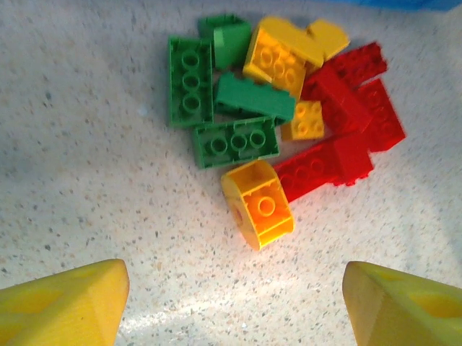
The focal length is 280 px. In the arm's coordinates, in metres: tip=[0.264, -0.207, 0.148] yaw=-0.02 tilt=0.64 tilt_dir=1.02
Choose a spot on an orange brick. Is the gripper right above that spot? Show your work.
Orange brick: pixel (258, 204)
Where the gripper would land: (174, 228)
Offset right in the picture: about 0.052 m
Offset up in the picture: about 0.020 m
Picture right, in the arm's axes = (cos(yaw), sin(yaw)) = (cos(-0.02), sin(-0.02)) = (1.000, -0.020)
Picture up, in the arm's axes = (-sin(yaw), cos(yaw)) = (0.020, 1.000)
Move = offset right * picture right + offset up * picture up = 0.052 * (1.000, -0.020) + 0.020 * (0.020, 1.000) = (0.052, 0.019) m
Target = tip + move = (0.264, -0.207) + (0.052, 0.019) = (0.316, -0.188) m
Distance to move = sqrt(0.052^2 + 0.019^2) = 0.055 m
Lined up (within 0.02 m)? 0.055 >= 0.02, so no
